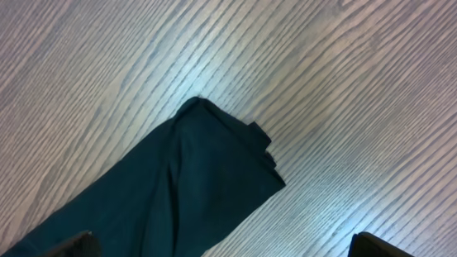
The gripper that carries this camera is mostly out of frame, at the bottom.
Q1. How far to the left or right of where the gripper is pointing is the black fabric at x=196, y=177?
A1. left 3.1 centimeters

Q2. Would a 10 centimeters advance of the TCP along its approach vector fall short of the black fabric at x=196, y=177? Yes or no?
A2. yes

